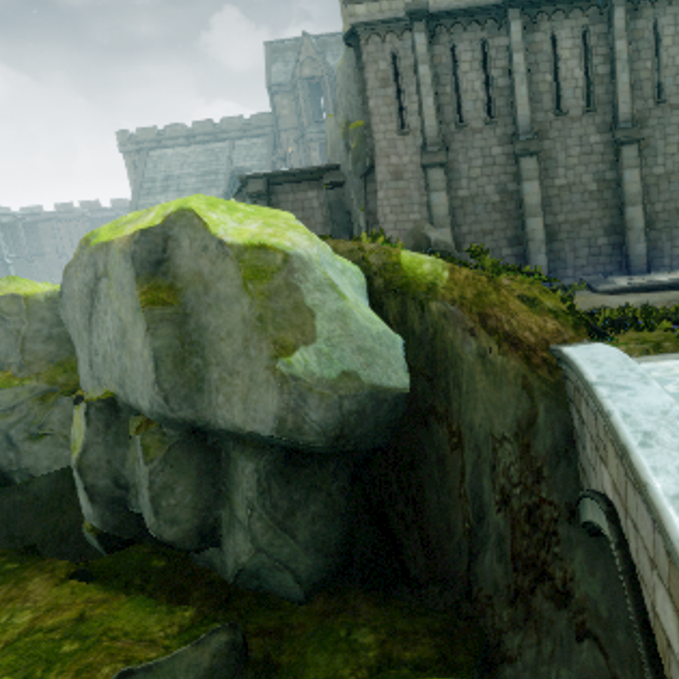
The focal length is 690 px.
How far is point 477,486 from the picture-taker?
11.8 meters

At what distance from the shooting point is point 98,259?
42.0 feet

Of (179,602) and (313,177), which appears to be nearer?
(179,602)

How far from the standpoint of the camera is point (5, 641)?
11.9 meters

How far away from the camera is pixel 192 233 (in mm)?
11160

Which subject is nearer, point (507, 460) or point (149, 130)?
point (507, 460)

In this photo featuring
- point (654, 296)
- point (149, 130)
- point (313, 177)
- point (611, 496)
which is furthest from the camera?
point (149, 130)

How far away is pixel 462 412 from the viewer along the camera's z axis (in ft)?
39.1

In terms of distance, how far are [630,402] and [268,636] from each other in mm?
7849

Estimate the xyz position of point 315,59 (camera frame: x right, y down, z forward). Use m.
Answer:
(-1.55, -26.50, 68.50)

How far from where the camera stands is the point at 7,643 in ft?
38.5

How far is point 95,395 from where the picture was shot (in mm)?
13941

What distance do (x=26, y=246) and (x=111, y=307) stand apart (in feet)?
252

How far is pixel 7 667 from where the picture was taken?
10992 millimetres

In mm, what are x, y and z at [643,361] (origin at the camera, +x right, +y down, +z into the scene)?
(4832, 333, 10234)

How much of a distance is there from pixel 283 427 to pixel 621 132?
1692cm

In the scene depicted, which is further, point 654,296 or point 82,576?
point 654,296

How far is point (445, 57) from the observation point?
22.2 meters

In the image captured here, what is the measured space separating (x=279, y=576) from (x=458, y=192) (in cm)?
1507

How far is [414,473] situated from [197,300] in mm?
4690

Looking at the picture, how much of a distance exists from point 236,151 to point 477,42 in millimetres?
55335

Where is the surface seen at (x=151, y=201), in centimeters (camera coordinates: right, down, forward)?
(-1762, -1346, 7363)

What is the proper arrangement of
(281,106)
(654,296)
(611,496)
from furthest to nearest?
1. (281,106)
2. (654,296)
3. (611,496)
